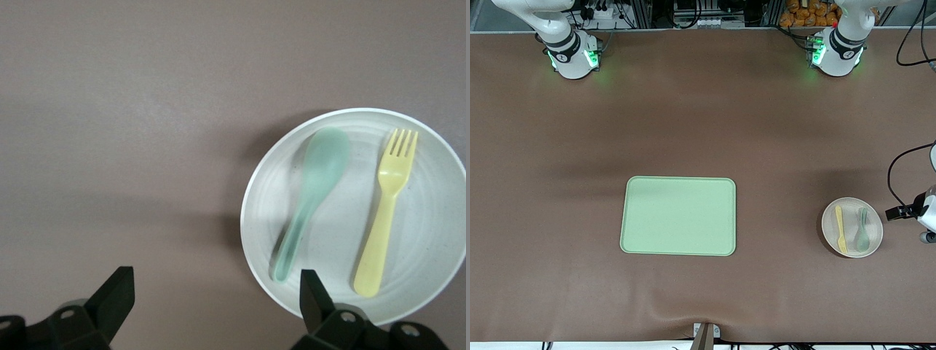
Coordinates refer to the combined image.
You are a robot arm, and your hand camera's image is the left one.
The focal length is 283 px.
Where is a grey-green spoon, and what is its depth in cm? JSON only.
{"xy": [311, 198], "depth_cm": 25.2}
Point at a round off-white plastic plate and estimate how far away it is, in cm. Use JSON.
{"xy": [354, 215], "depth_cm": 26.7}
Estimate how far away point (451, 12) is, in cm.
23.8
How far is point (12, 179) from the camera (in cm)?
27.1
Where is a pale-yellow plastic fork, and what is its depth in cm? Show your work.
Position in the image: (386, 211)
Endpoints: (363, 296), (404, 129)
Span in the image = √((404 - 363)² + (296 - 129)²) = 172 px
Real span ≈ 16.1 cm
Distance = focal length · real span / span in the image = 283 · 16.1 / 172 = 26.5 cm
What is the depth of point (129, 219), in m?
0.274
